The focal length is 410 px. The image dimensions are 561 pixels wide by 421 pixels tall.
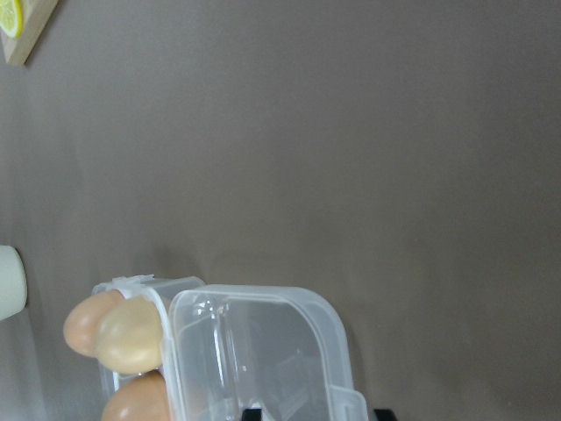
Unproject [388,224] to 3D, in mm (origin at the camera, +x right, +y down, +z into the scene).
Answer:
(42, 6, 159)

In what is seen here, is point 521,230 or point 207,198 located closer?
point 521,230

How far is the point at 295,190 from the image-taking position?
0.627 feet

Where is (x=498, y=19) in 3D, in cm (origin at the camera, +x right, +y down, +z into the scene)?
(6.7, -5.8, 12.4)

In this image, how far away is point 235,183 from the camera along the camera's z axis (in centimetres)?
22.2

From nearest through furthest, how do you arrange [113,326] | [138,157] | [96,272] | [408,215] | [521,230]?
[521,230] → [408,215] → [113,326] → [138,157] → [96,272]

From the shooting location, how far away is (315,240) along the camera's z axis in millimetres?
186

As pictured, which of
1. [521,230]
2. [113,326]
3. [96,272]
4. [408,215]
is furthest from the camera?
[96,272]

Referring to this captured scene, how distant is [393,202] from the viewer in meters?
0.157

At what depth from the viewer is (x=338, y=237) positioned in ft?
0.580

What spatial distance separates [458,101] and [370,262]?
70mm

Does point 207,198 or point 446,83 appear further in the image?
point 207,198

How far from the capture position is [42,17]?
0.387 metres

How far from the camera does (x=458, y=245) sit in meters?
0.141

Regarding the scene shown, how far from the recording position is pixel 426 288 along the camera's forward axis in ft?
0.496

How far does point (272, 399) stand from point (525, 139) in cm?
16.9

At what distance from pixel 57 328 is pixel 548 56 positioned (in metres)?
0.546

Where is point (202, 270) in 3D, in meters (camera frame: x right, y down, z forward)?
(-0.049, 0.039, 0.254)

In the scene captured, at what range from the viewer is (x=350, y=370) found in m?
0.175

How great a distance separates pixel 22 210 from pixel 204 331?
0.442 metres

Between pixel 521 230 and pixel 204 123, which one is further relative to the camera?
pixel 204 123

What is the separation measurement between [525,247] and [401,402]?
8.1cm

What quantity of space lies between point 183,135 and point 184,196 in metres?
0.039
